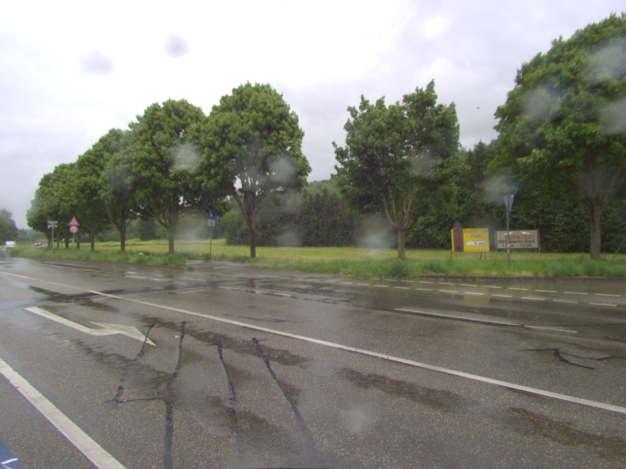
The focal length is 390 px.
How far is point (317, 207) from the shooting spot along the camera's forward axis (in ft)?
200

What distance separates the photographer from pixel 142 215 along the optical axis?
35696 millimetres

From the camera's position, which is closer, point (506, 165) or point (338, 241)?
point (506, 165)

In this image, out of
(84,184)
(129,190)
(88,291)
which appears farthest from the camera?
(84,184)

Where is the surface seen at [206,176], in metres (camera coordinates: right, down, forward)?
(-6.24, -3.29, 22.45)

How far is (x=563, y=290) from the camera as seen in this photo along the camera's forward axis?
14.7m

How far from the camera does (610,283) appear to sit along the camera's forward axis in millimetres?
14425

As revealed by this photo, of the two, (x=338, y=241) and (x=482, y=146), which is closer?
(x=482, y=146)

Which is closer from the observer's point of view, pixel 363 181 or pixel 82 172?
pixel 363 181

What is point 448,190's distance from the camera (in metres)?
20.7

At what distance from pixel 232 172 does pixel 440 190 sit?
11.6 meters

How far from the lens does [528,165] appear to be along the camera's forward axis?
61.2 ft

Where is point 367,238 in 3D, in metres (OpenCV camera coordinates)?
(7.38, 0.61, 54.04)

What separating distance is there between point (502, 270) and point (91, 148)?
121 feet

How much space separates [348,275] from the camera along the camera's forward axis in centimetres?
1642

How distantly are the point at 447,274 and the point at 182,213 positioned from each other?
2415 cm

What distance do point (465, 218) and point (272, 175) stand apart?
2603 centimetres

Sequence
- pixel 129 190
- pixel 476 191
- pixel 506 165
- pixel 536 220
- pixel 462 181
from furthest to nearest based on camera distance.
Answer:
pixel 462 181 > pixel 476 191 > pixel 536 220 > pixel 129 190 > pixel 506 165

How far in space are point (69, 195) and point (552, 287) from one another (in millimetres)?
45473

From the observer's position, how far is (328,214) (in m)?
59.1

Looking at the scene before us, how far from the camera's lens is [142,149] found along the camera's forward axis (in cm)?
2701

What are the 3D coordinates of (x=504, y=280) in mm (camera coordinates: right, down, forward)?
(6904, 1610, 14622)

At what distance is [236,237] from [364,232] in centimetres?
2936
